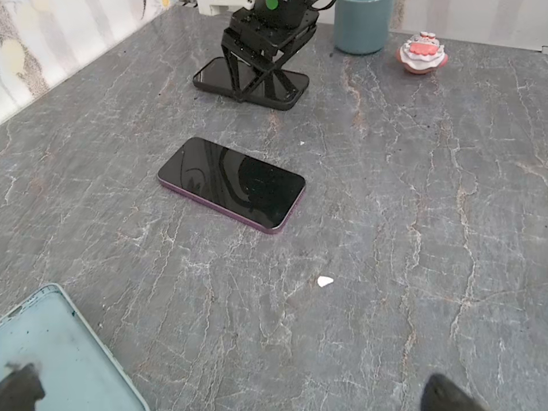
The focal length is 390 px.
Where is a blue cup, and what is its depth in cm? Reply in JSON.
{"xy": [362, 18], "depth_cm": 51.1}
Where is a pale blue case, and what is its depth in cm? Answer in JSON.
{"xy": [63, 394], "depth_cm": 27.0}
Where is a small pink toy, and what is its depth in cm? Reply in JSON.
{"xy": [422, 52], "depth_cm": 46.9}
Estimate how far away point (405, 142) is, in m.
0.410
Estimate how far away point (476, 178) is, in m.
0.364
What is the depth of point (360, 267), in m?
0.313
